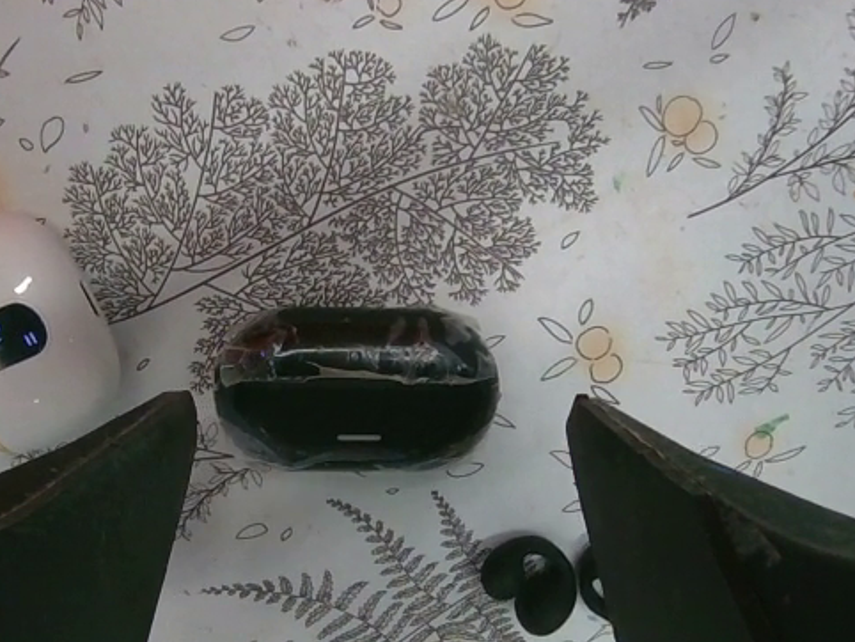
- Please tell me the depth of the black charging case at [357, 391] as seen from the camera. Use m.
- 0.154 meters
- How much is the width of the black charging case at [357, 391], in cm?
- 3.7 centimeters
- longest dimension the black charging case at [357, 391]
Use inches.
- 2.5 inches
